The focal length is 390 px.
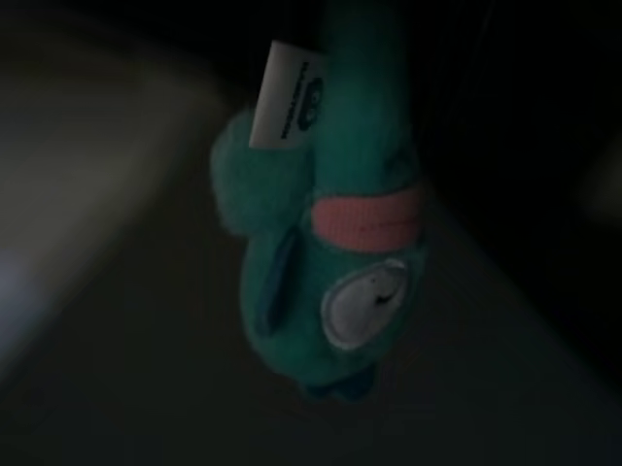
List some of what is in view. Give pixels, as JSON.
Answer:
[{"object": "teal plush keychain", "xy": [330, 223]}]

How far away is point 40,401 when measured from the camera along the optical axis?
0.544 feet

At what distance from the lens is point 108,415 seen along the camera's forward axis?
0.167 meters

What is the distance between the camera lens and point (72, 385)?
0.171 metres

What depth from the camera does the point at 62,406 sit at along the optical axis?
0.166 metres

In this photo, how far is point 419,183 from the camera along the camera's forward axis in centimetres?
10.1

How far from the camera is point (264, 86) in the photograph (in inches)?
3.08

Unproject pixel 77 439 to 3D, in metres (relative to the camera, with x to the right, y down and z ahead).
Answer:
(-0.097, 0.083, 0.157)

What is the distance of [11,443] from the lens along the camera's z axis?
0.503 ft

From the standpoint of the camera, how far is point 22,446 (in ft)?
0.501
